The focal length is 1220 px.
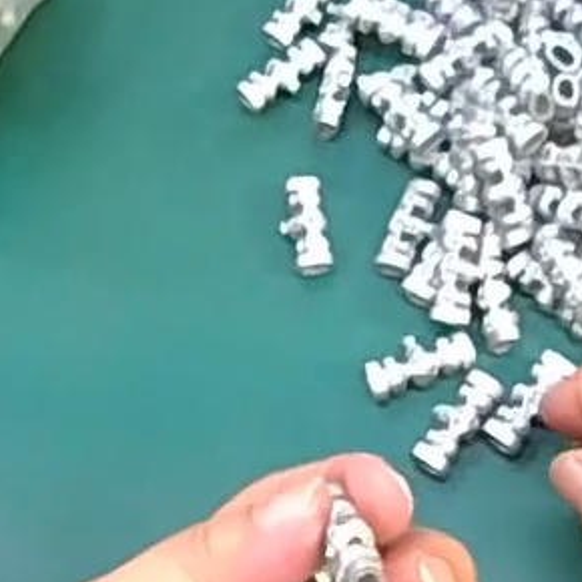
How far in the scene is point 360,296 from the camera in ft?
1.15

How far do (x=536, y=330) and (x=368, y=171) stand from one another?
0.07 metres

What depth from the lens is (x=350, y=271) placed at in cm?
35.3

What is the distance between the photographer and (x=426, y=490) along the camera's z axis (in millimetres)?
326

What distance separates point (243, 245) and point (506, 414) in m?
0.09

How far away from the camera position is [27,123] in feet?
1.26

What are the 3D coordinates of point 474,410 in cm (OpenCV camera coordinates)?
(4.9, 3.2, 32.7)

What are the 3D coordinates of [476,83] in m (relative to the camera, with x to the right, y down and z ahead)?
(0.055, -0.062, 0.360)

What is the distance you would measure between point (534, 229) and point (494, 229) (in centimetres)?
1.2

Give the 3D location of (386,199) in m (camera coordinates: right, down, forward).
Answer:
(0.028, -0.027, 0.361)

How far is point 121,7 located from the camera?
0.40 m

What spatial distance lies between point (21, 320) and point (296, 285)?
81 mm

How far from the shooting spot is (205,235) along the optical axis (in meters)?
0.36

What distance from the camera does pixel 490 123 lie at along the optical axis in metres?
0.35

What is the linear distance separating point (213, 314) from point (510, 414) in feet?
0.29

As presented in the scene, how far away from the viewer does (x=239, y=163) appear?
374mm

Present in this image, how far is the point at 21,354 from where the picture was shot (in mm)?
351
